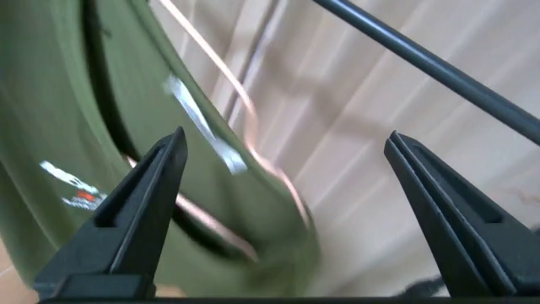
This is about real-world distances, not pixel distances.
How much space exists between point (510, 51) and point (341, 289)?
84.8cm

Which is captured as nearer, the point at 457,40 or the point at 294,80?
the point at 457,40

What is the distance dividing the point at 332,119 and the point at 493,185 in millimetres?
339

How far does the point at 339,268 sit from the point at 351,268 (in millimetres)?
43

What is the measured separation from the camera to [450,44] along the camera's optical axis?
0.435 meters

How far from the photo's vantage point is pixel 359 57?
506mm

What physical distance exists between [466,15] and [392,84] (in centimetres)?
14.6

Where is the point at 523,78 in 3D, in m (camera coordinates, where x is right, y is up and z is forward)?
(0.397, 0.113, 0.417)

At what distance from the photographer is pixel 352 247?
815 millimetres

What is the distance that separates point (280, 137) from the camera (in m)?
0.699

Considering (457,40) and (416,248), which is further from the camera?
(416,248)

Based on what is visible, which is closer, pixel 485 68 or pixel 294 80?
pixel 485 68

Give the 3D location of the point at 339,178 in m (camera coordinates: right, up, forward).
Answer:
(0.182, -0.068, 0.691)

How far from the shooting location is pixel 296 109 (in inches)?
24.75

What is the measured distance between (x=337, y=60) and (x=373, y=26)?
9.05 inches

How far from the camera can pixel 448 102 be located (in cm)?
48.4

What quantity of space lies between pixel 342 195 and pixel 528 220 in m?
0.373

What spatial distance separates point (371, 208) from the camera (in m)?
0.698

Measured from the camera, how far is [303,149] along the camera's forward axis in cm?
69.0

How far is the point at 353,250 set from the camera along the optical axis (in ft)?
2.676

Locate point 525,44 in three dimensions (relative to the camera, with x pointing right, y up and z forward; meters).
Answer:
(0.377, 0.157, 0.393)
